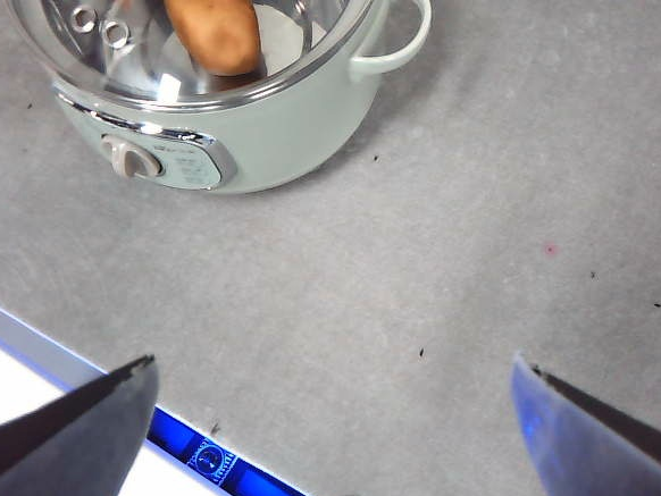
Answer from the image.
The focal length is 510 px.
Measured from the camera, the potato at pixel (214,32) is 33.5 centimetres away.
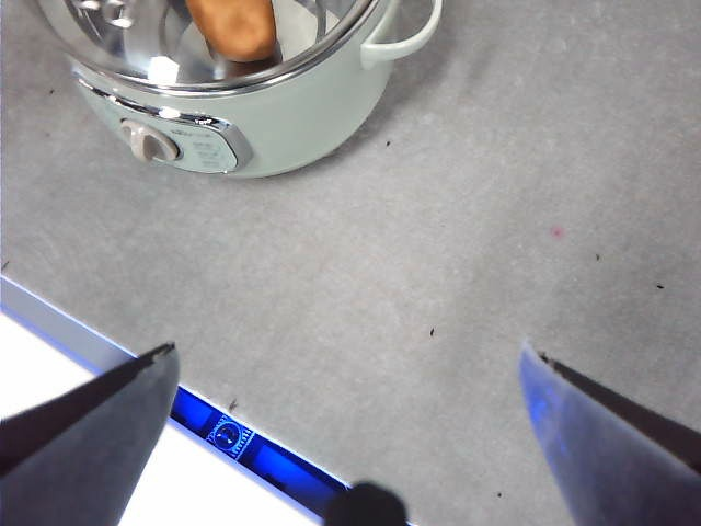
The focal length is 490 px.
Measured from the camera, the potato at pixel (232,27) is 33.4 centimetres away.
